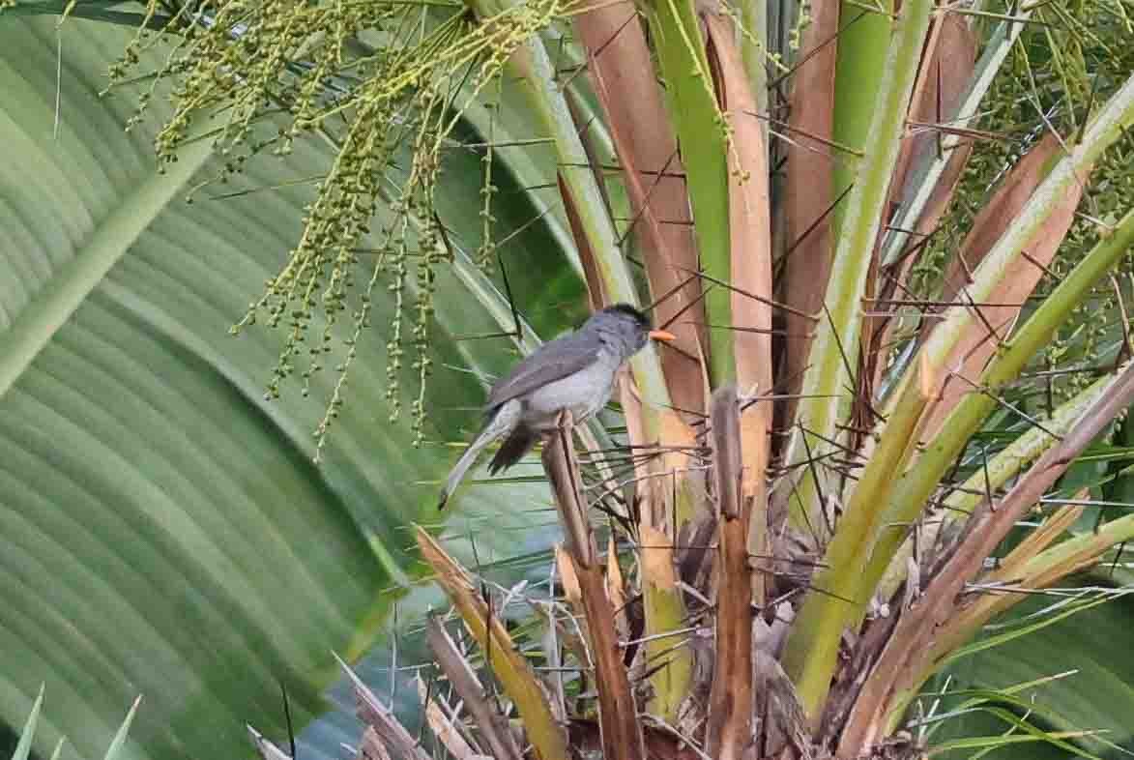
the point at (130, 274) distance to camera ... 2.0 metres
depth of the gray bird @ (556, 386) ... 1.8 metres
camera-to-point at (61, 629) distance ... 2.0 metres
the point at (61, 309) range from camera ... 2.0 metres
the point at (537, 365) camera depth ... 1.9 metres
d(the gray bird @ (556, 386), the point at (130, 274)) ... 0.4 metres
